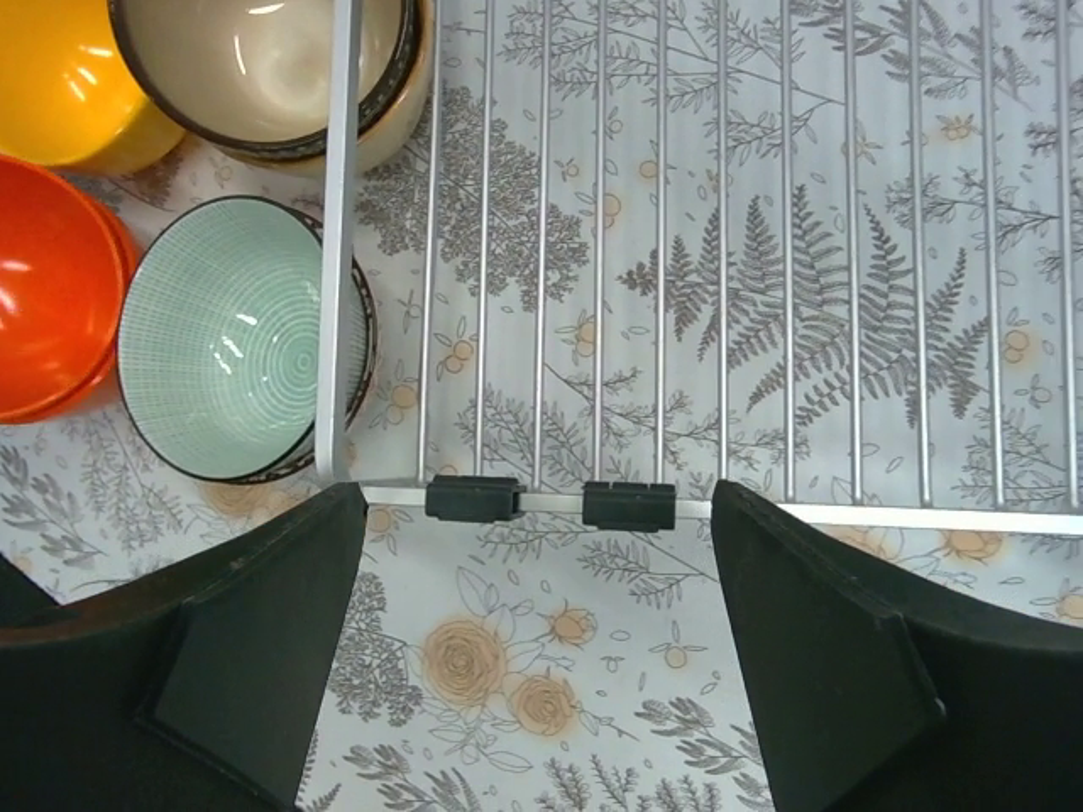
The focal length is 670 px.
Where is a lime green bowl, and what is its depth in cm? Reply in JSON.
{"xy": [220, 320], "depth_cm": 29.3}
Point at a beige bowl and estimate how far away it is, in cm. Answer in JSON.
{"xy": [396, 126], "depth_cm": 27.2}
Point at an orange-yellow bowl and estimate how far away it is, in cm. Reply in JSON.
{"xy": [76, 114], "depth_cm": 33.0}
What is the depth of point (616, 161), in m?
0.31
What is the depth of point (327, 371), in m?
0.22
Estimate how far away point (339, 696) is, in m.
0.32
